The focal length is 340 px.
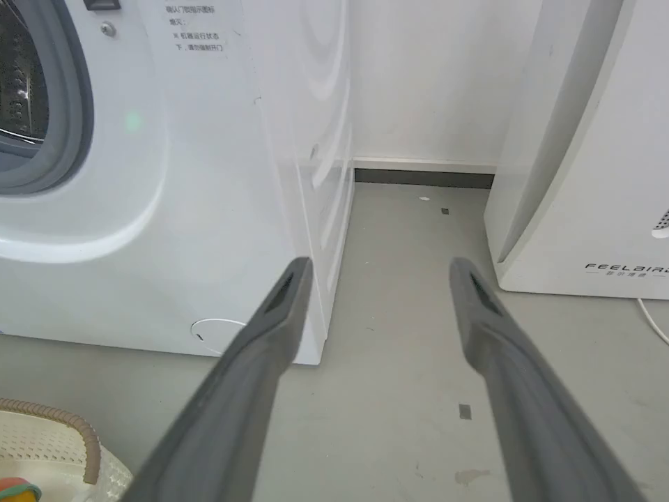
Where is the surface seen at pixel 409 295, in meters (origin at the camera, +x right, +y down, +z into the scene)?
(0.139, 0.082, 0.629)

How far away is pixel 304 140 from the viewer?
13.82 inches

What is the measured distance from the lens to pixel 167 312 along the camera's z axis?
459mm

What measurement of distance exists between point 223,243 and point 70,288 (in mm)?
247

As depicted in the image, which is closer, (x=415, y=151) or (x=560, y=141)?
(x=560, y=141)

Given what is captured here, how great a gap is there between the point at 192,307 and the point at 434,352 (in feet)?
1.188

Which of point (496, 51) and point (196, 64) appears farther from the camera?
point (496, 51)

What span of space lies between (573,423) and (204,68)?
0.255 m

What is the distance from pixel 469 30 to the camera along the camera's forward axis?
60.4 centimetres

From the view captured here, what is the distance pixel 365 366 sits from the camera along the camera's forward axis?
541 mm

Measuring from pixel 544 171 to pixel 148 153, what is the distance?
46.7cm

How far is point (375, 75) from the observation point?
701 mm

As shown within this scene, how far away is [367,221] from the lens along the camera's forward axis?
0.784m

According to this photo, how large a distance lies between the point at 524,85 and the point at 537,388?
1.873 feet

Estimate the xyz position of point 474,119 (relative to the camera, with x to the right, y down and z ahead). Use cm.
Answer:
(30.5, -28.7, 71.5)

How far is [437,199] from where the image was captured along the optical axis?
817 millimetres

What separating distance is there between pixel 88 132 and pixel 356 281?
0.462m

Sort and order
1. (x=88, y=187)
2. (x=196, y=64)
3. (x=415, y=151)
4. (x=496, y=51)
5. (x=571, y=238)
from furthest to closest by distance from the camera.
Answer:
(x=415, y=151), (x=496, y=51), (x=571, y=238), (x=88, y=187), (x=196, y=64)

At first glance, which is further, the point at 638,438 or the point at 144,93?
the point at 638,438

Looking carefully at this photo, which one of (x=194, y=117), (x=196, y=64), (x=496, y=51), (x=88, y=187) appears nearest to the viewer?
(x=196, y=64)

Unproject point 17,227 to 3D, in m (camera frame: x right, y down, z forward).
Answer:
(-0.355, -0.026, 0.414)

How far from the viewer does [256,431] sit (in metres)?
0.071

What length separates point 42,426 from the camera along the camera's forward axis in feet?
1.284
